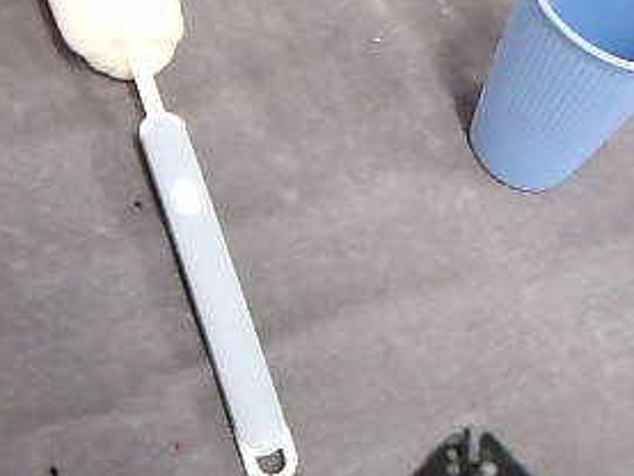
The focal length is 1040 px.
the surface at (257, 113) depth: 500 mm
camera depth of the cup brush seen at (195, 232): 429 mm
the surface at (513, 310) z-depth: 471 mm
